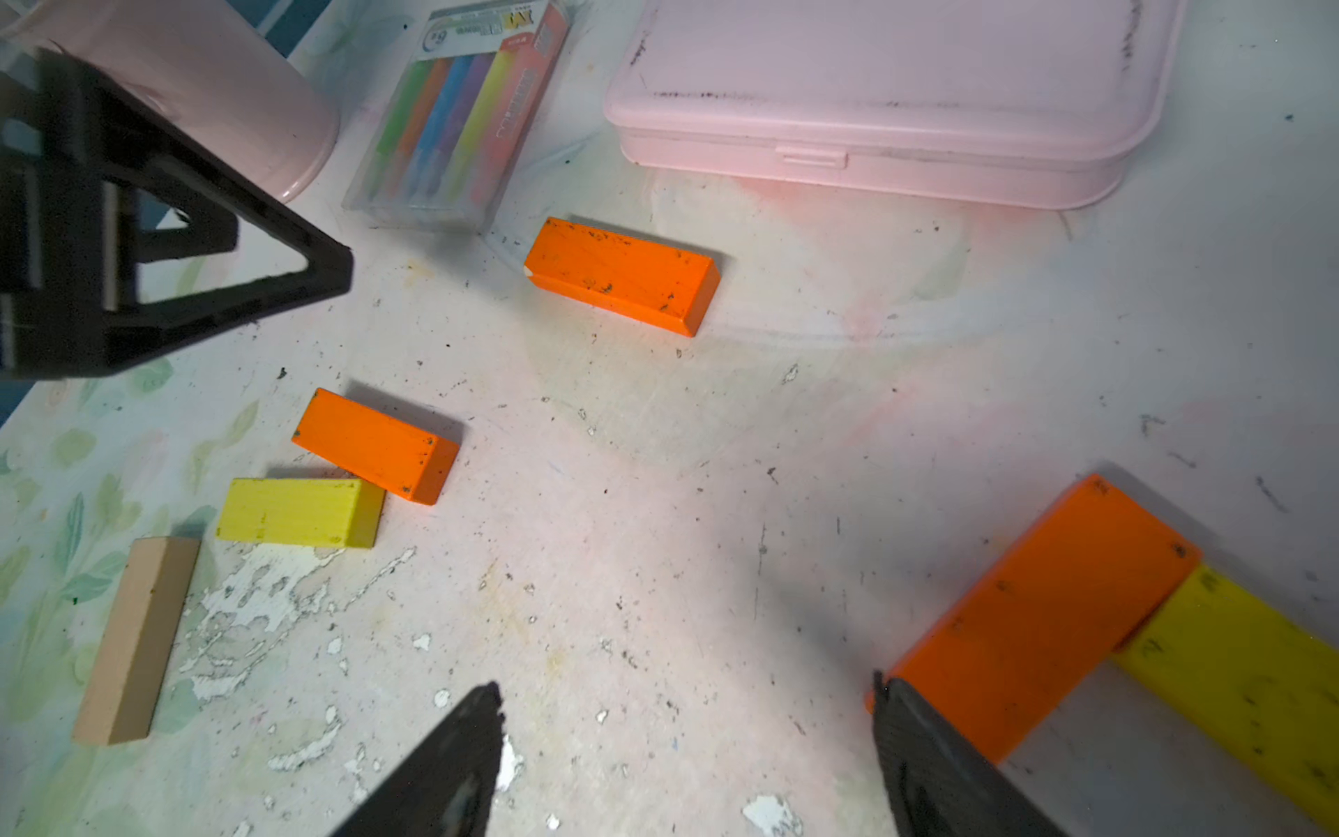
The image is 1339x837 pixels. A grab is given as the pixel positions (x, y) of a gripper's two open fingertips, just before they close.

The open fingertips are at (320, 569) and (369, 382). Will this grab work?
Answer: Yes

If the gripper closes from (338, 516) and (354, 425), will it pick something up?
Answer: No

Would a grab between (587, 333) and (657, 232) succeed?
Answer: Yes

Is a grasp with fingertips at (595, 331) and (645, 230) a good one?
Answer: Yes

